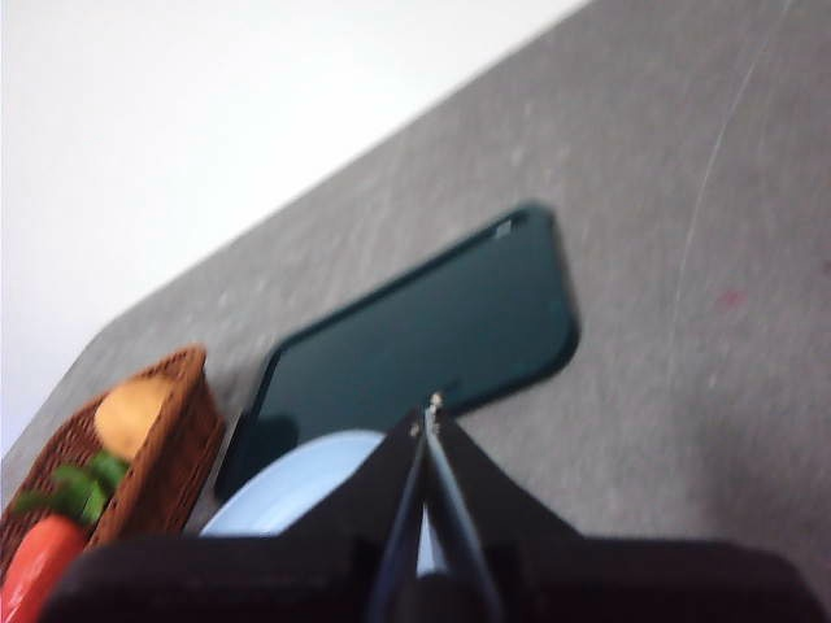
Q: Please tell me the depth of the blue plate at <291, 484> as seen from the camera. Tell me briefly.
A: Around 0.318 meters.
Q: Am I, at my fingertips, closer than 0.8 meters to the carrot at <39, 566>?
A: yes
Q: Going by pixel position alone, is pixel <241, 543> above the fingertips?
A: No.
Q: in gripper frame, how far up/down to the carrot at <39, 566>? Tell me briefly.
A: Shift 0.232 meters down.
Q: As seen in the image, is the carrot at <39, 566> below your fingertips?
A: Yes.
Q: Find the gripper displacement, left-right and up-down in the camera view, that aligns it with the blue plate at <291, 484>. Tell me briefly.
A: Move 0.073 meters to the left and 0.131 meters down.
